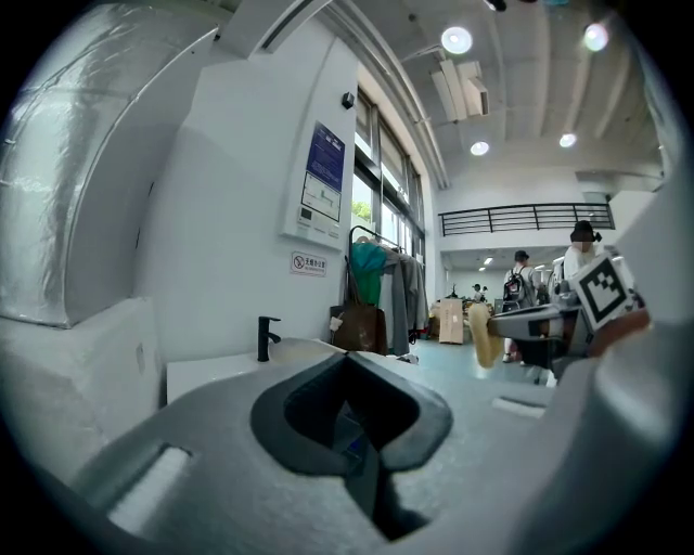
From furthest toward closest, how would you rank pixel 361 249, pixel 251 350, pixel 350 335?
pixel 361 249 → pixel 350 335 → pixel 251 350

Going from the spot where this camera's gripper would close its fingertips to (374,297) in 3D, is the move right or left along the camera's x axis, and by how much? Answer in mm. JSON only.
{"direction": "right", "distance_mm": 187}

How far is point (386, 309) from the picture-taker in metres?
1.060

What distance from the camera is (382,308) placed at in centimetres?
107.0

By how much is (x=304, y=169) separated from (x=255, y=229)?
0.440 m

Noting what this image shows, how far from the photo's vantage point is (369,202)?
6.944 ft

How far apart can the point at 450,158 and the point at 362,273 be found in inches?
259.33

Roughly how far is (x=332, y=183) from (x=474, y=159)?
6.660 metres

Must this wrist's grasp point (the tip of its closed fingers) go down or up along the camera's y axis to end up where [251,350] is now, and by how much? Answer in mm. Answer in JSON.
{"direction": "down", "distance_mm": 277}

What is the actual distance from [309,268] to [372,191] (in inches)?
70.22

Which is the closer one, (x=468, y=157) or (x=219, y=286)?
(x=219, y=286)

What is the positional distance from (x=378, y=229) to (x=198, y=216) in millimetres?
1899

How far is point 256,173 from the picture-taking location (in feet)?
2.059

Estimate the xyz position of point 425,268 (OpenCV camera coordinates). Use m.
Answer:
(2.071, -0.163, 4.044)

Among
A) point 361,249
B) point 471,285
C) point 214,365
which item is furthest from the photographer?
point 471,285

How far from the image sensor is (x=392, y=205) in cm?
253.7

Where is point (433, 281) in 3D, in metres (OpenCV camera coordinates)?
(2.221, 0.175, 3.911)

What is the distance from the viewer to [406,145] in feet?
10.898

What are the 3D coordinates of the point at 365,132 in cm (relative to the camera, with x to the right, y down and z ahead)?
(30.9, -223.5, 210.1)

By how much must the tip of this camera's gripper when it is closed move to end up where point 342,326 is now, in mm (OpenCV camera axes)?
(-32, 250, 811)

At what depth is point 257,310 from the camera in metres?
0.656

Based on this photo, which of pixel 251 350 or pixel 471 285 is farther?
pixel 471 285

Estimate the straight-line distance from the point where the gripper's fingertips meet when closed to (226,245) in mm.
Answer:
672

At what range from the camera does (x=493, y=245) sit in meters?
3.991

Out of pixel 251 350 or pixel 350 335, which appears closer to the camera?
pixel 251 350

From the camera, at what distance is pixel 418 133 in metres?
3.099

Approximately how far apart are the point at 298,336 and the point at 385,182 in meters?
2.343
